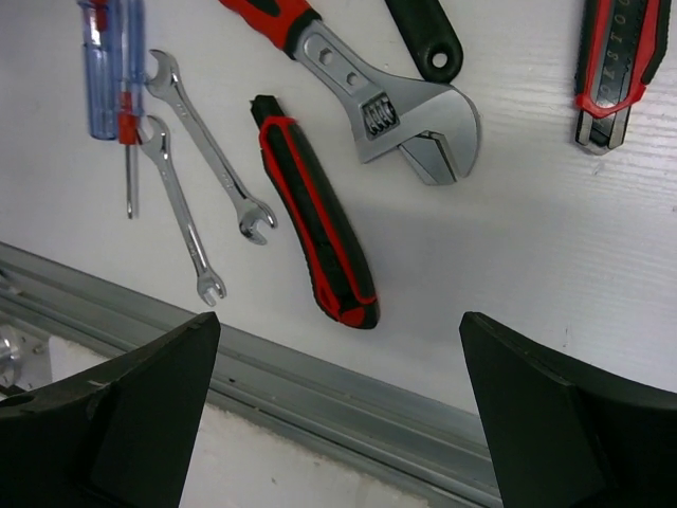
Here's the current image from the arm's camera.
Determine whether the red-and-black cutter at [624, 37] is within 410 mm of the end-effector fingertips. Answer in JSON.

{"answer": true}

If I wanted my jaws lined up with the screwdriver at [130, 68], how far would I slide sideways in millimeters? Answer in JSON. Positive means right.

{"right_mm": -151}

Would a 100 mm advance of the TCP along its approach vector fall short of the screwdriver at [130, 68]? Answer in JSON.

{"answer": true}

